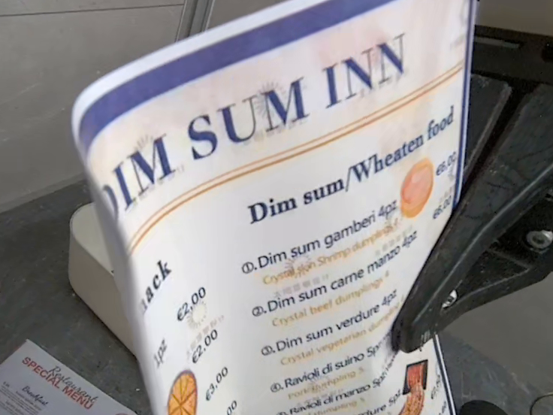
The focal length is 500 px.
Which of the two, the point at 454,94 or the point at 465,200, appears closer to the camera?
the point at 454,94

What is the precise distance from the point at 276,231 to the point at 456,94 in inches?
2.13

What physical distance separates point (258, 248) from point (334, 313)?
3.3cm

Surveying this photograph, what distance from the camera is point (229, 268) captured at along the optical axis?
0.356 ft

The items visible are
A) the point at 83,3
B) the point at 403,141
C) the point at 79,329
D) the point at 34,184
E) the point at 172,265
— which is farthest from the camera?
the point at 34,184

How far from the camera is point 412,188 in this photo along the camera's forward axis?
135mm

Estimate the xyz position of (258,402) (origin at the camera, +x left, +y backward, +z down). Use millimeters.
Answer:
(5, -130, 48)

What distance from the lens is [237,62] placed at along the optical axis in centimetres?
9.5

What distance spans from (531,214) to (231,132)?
4.66 inches

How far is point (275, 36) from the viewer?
9.8 cm

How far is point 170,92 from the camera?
0.283 feet

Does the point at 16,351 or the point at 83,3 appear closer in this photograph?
the point at 16,351

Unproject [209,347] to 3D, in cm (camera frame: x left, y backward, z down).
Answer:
(1.5, -11.0, 2.9)

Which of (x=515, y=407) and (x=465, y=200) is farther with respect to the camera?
(x=515, y=407)

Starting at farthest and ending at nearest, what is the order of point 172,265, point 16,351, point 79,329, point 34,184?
point 34,184, point 79,329, point 16,351, point 172,265

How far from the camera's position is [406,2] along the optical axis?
11.1 cm

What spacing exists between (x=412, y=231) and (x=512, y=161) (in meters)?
0.039

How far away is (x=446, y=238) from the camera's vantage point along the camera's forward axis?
153 millimetres

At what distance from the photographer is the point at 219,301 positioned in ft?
0.359

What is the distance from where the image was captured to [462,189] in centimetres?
16.1

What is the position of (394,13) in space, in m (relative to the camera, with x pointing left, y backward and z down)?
(-0.022, -0.110, -0.036)

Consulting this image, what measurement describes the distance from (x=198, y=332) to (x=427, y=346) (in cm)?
8.8
